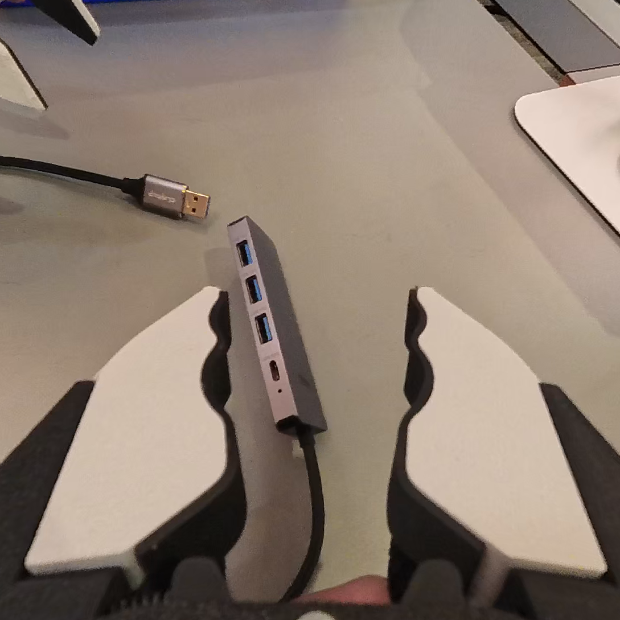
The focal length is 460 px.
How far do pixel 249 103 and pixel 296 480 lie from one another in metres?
0.235

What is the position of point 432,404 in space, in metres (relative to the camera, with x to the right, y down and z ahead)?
(0.023, 0.018, 0.084)

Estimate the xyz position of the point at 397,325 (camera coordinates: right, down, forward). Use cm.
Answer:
(4.6, 0.9, 23.5)

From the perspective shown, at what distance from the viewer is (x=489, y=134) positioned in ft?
1.088

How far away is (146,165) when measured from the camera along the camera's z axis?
10.21 inches

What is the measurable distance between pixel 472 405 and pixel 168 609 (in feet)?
0.195

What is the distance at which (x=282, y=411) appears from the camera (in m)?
0.172

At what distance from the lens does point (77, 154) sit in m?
0.255

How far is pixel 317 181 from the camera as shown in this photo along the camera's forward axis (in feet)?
0.907

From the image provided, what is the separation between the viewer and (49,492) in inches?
2.72

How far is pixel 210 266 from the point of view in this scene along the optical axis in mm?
234

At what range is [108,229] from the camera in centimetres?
23.4

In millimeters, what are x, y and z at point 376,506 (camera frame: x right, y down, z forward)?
(28, 83, 188)

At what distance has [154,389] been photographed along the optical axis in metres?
0.089
